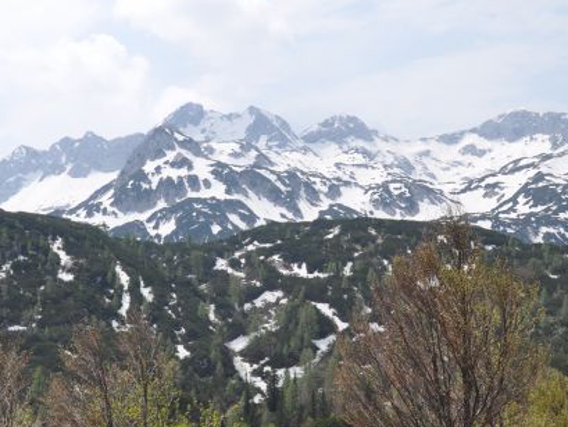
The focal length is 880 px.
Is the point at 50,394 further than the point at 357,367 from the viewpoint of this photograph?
Yes

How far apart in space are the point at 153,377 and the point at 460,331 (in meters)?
15.6

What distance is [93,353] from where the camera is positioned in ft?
115

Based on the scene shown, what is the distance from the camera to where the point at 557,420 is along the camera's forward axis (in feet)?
158

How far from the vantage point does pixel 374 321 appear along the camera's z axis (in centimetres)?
2850

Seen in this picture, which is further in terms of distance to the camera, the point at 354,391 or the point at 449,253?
the point at 354,391

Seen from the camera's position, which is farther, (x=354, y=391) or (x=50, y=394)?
(x=50, y=394)

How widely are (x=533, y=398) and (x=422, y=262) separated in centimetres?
2322

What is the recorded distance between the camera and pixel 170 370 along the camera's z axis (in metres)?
35.4

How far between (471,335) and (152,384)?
15578mm

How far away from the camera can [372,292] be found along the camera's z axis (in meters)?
27.0

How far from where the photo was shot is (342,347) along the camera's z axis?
31.3m

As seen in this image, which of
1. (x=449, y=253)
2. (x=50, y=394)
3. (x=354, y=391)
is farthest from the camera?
(x=50, y=394)

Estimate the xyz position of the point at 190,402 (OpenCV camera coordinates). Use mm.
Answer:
(-4205, 8523, 39085)

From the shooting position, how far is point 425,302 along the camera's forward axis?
78.3ft

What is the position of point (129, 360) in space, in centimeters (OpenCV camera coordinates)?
(-625, 597, 3507)

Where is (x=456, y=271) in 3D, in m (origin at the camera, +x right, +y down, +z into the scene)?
(4.47, 1.53, 23.02)

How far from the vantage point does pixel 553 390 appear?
52848 mm

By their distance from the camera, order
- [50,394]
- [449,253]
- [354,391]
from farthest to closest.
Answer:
[50,394] → [354,391] → [449,253]

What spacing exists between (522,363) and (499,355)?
127cm

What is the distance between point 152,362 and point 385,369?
489 inches

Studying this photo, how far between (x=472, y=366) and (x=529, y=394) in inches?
410

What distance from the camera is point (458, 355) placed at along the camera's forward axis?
79.0ft
